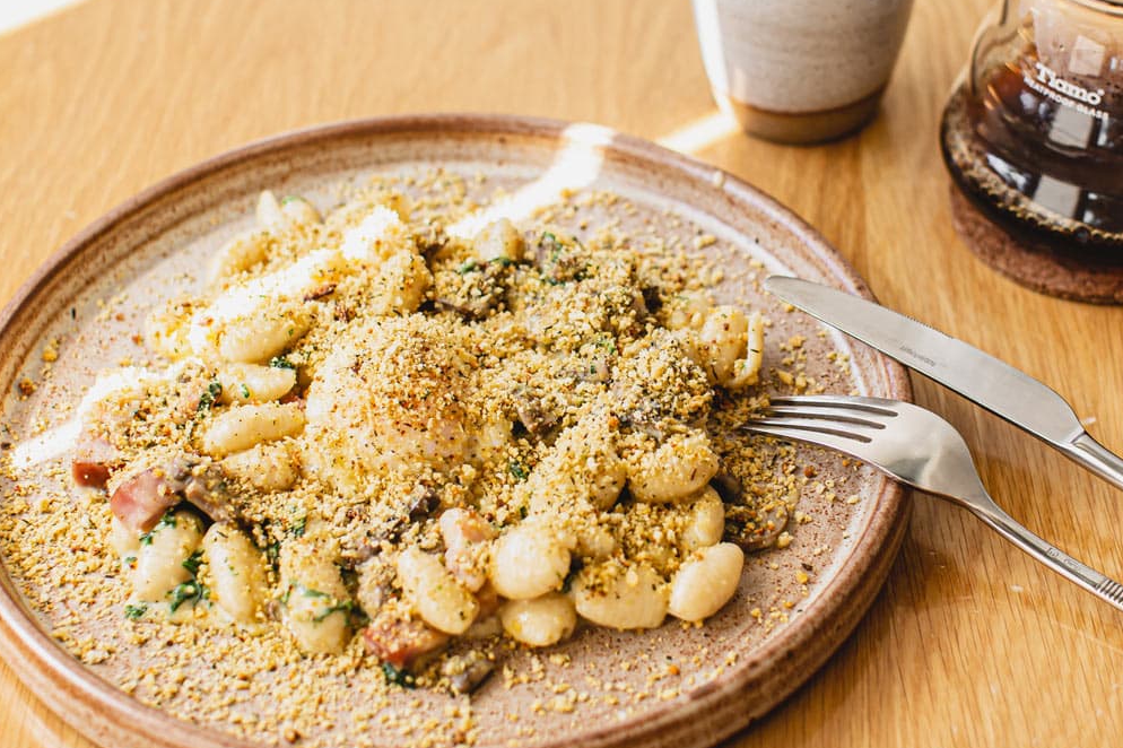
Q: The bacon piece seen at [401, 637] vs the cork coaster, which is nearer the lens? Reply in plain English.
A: The bacon piece.
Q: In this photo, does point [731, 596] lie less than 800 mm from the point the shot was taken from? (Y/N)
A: Y.
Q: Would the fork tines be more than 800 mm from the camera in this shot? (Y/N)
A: N.
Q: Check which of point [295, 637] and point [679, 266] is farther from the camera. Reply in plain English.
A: Point [679, 266] is more distant.
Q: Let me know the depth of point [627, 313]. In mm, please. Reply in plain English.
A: It's 580 mm away.
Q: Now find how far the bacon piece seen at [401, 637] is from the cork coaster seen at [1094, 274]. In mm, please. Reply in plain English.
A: It comes to 259 mm.
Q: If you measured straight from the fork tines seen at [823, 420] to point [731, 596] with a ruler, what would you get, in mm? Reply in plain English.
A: ~64 mm
